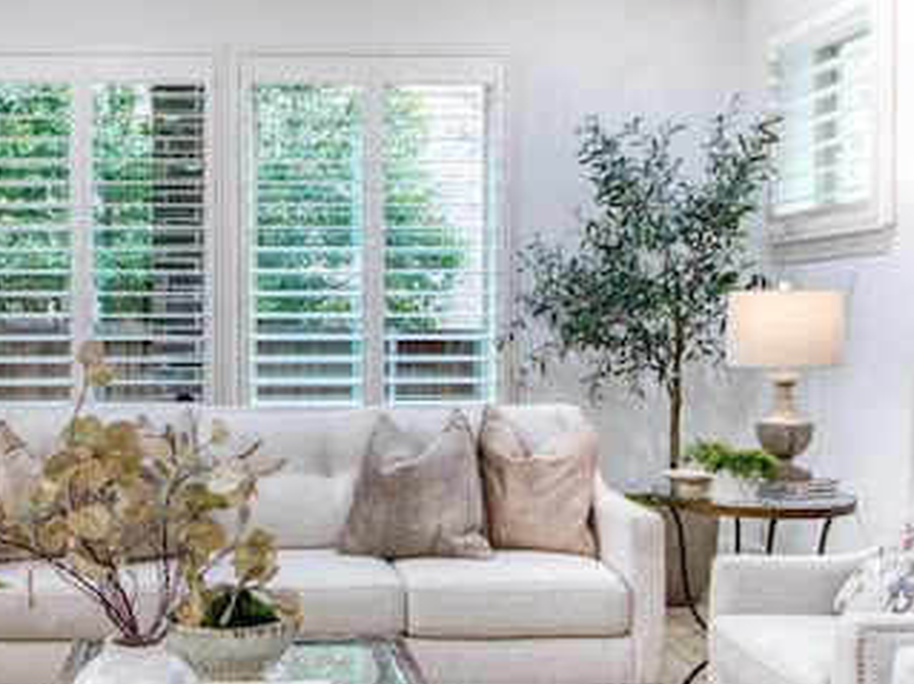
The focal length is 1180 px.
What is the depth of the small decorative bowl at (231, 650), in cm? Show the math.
Endpoints: (167, 642), (296, 631)
Actual size ≈ 24.2 cm
Apparent size = √((296 − 167)² + (642 − 631)²) = 129 px
Depth = focal length × actual size ÷ apparent size = 1180 × 24.2 ÷ 129 = 221.4 cm
